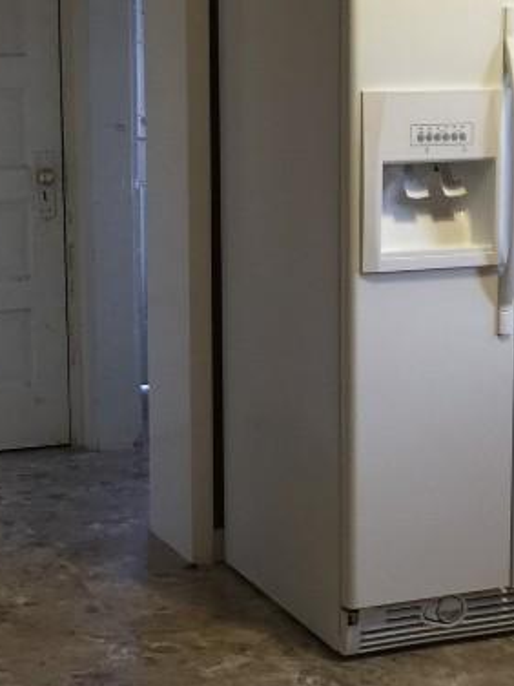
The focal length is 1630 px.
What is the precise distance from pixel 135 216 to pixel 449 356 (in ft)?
6.86

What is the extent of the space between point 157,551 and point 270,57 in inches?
54.3

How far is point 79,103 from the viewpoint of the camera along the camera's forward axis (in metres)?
5.21

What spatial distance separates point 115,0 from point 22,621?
87.2 inches

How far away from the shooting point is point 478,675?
11.3 feet

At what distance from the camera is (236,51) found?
3863 millimetres

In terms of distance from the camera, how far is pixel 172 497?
4.27 meters

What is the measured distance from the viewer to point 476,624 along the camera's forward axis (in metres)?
3.65

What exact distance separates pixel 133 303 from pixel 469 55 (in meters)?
2.16

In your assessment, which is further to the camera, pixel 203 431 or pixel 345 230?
pixel 203 431

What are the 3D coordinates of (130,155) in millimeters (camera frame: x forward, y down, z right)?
(5280, -605, -410)

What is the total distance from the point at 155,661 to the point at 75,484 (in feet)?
4.82

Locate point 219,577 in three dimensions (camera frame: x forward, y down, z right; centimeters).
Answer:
(408, 59, -9)

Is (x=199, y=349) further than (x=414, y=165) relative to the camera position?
Yes

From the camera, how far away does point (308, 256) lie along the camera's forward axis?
3.56 metres

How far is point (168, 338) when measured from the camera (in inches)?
165

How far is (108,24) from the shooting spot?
5176 mm

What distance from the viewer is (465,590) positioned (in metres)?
3.59

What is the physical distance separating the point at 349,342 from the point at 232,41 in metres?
0.90

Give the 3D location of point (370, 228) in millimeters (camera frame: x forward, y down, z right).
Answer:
(3352, -234, 234)
